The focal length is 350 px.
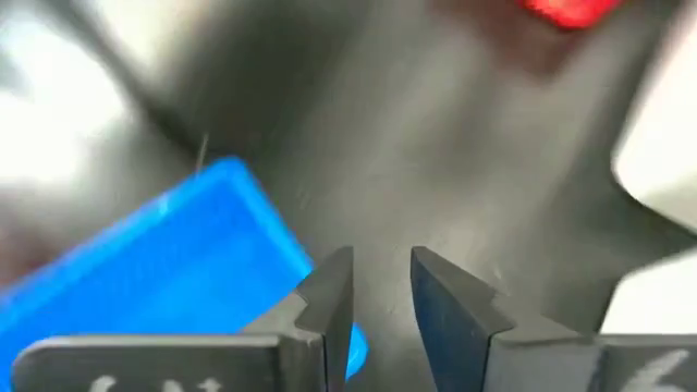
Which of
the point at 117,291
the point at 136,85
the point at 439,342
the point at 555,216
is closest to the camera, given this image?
the point at 439,342

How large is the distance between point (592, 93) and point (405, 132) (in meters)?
0.140

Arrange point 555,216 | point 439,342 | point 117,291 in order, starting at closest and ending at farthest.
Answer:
1. point 439,342
2. point 117,291
3. point 555,216

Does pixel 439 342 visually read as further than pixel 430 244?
No

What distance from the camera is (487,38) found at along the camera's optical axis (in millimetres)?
269

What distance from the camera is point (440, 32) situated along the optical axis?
0.272m

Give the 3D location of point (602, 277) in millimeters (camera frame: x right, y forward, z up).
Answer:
(150, 208, -46)

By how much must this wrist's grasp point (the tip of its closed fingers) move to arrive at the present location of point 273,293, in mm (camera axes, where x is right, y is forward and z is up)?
(-55, 93, -35)

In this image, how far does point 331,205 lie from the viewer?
22.6cm

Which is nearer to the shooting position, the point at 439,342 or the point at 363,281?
the point at 439,342

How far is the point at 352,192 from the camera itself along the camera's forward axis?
229 millimetres

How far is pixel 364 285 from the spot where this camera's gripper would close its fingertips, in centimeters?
10.4

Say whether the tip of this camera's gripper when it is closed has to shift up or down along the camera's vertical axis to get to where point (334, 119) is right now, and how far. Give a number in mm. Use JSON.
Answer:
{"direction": "up", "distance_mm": 75}

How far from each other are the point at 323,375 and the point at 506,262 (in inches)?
7.20

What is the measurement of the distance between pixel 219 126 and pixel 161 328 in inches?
5.28

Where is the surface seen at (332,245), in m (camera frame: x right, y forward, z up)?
(-0.012, 0.217, -0.028)

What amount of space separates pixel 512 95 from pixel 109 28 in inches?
12.46

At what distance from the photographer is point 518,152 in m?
0.236

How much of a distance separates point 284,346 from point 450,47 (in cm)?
27.7

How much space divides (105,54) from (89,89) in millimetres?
32

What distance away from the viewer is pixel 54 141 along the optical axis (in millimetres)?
245

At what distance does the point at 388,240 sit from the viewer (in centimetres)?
21.8

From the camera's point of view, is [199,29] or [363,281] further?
[199,29]

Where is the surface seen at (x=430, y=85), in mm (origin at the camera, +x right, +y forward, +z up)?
(57, 256, 83)

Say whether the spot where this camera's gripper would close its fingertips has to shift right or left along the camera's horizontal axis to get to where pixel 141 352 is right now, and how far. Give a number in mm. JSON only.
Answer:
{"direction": "left", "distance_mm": 31}

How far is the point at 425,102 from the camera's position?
0.822 ft

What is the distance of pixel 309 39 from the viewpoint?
271 mm
